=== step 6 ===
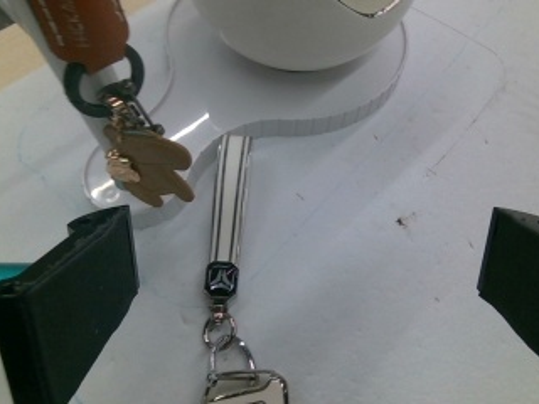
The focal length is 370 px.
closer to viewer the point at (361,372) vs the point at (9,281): the point at (9,281)
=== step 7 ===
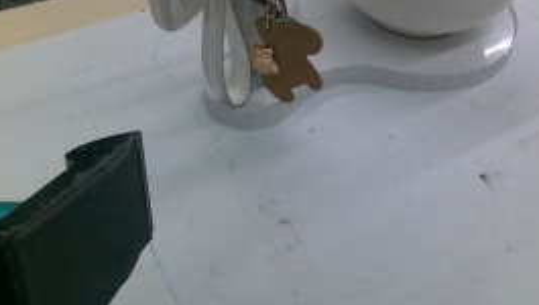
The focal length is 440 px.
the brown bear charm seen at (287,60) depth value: 9.0 inches
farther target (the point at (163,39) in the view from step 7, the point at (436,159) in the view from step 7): the point at (163,39) in the view from step 7
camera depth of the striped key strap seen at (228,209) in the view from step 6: 7.5 inches
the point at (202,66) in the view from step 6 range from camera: 9.3 inches
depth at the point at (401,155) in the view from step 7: 9.8 inches
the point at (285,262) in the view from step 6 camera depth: 7.5 inches
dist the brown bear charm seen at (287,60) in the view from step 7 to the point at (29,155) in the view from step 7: 5.9 inches
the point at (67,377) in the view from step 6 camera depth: 2.6 inches
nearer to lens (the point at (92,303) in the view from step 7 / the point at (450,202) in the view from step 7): the point at (92,303) in the view from step 7
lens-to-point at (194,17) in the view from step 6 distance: 10.1 inches
